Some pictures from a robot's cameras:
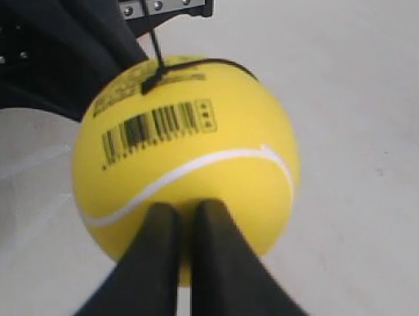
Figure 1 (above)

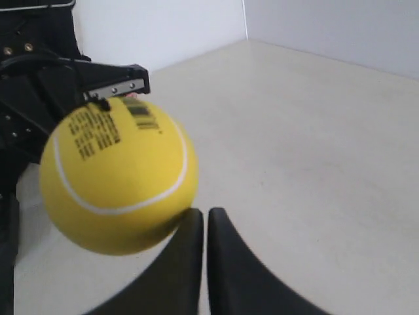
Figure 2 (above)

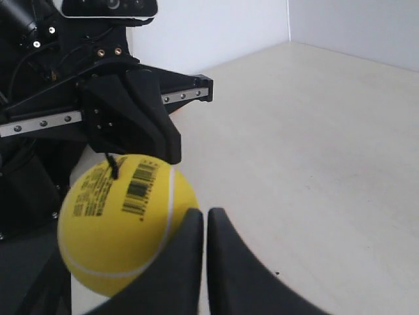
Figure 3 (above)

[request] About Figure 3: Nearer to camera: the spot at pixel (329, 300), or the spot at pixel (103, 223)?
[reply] spot at pixel (103, 223)
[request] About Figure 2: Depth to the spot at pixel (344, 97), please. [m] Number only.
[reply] 0.563
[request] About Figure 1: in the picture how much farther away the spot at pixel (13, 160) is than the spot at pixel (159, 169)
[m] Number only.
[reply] 0.395
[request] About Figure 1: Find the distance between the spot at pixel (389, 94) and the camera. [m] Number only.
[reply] 0.489
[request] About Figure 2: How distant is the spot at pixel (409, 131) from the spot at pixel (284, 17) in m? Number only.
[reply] 0.424
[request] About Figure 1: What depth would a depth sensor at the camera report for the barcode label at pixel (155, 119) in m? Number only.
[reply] 0.119
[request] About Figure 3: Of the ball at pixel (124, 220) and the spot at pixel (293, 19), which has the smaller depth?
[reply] ball at pixel (124, 220)
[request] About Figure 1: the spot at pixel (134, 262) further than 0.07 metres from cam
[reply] yes
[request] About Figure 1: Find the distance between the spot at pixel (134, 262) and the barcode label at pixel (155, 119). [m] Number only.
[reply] 0.037
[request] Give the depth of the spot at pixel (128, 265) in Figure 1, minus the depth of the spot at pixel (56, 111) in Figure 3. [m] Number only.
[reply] -0.121
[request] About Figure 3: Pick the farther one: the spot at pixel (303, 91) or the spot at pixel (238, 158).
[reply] spot at pixel (303, 91)
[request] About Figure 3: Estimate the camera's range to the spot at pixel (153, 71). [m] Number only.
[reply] 0.223
